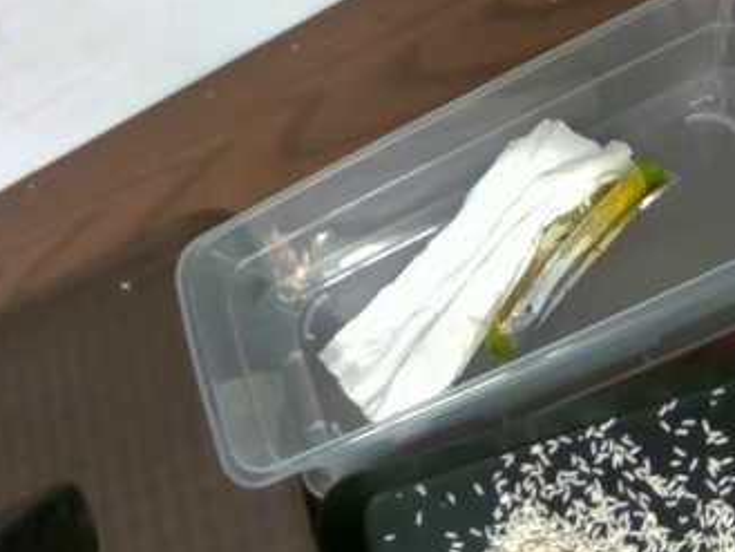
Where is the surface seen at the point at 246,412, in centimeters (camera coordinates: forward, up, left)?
(36.8, -6.8, 5.9)

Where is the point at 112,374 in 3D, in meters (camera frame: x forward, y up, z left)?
(0.507, -0.066, 0.170)

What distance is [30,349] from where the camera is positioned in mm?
542

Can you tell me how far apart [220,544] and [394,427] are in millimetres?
165

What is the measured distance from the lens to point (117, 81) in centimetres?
53.8

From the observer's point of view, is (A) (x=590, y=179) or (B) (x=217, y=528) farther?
(B) (x=217, y=528)

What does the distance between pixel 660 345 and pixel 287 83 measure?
0.31 m

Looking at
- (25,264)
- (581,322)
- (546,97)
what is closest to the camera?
(546,97)

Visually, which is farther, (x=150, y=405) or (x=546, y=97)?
(x=150, y=405)

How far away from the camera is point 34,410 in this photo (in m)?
0.53

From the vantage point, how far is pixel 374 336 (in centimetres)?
42.6

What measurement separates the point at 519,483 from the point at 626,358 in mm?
88

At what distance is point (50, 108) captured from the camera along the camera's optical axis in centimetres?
54.3

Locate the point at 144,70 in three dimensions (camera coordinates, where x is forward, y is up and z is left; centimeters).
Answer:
(53.6, 14.6, 15.7)

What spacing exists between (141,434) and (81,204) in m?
0.19

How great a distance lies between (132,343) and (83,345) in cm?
4.1

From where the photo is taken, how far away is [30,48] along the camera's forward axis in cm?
49.2

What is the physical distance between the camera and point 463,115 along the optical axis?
1.184 feet

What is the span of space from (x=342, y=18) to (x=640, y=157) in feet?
0.79

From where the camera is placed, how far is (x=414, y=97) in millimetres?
479

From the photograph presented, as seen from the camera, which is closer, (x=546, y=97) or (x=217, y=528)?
(x=546, y=97)

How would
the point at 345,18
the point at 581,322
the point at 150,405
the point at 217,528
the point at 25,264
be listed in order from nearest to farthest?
the point at 581,322, the point at 217,528, the point at 150,405, the point at 345,18, the point at 25,264

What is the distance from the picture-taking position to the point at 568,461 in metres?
0.38
